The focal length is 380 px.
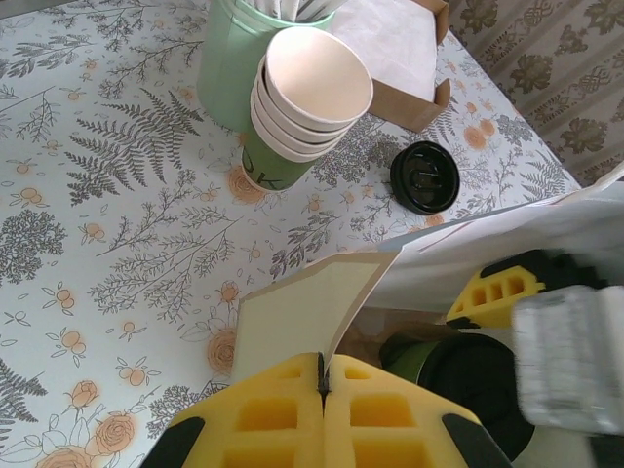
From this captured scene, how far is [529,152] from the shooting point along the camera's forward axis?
2.015 ft

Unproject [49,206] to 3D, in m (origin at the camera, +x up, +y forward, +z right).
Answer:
(0.025, 0.333, -0.235)

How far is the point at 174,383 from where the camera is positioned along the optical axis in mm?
324

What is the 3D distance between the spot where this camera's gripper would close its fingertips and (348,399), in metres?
0.024

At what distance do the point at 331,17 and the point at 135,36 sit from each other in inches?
9.44

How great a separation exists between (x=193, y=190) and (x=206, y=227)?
41mm

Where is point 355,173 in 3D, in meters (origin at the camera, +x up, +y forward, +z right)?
(0.076, 0.469, 0.049)

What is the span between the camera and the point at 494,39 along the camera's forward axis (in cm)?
66.7

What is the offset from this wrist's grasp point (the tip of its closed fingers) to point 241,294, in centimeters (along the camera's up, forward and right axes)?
(-2.4, 27.6, -7.4)

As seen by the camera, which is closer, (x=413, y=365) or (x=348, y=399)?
(x=348, y=399)

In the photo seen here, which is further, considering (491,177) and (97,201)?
(491,177)

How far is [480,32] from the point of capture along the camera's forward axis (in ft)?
2.224

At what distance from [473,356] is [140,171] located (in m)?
0.337

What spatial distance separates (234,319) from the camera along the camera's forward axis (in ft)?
1.180

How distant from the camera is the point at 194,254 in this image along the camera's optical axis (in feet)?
1.199

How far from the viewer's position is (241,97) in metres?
0.373

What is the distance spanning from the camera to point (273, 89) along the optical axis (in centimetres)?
27.0

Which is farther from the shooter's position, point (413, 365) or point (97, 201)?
point (97, 201)

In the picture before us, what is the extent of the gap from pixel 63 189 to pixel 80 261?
0.229 ft

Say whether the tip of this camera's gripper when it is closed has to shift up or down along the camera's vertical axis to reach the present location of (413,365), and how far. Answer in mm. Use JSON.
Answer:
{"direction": "down", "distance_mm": 60}

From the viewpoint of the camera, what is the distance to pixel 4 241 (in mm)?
312

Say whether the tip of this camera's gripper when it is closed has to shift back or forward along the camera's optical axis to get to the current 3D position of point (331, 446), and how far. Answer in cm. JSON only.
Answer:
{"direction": "back", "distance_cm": 3.7}

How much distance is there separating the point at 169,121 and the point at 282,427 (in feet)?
1.288

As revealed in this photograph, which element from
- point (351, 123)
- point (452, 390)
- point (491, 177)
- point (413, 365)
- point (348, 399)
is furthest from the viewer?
point (491, 177)

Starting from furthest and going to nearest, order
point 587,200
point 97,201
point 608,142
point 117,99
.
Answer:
point 608,142 → point 117,99 → point 97,201 → point 587,200

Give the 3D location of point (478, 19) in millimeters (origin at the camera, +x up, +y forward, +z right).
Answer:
(383, 668, 290)

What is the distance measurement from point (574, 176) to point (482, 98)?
10.07 inches
